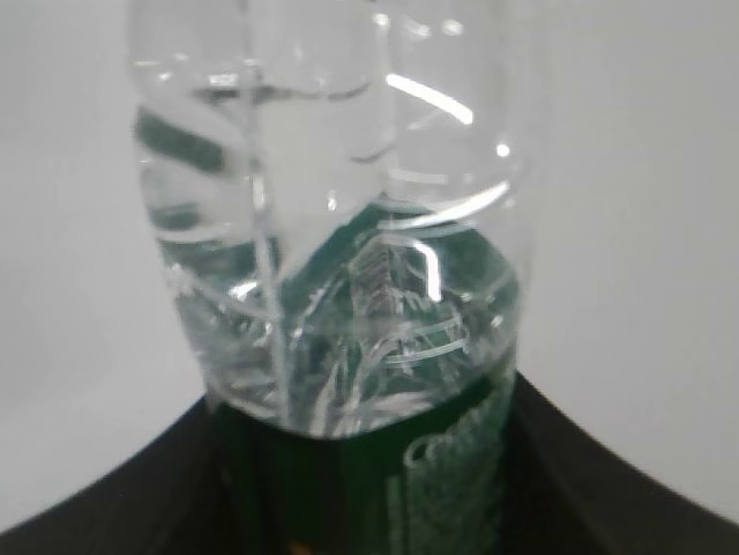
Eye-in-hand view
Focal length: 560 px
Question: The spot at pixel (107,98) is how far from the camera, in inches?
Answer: 8.9 inches

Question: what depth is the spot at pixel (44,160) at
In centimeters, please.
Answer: 22.5 centimeters

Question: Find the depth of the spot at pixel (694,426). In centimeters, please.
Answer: 24.8 centimeters

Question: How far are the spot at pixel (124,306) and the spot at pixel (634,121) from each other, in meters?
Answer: 0.226 meters

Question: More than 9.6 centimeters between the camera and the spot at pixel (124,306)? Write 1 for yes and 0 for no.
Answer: 1

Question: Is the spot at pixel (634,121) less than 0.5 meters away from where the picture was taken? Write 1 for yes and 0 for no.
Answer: 1

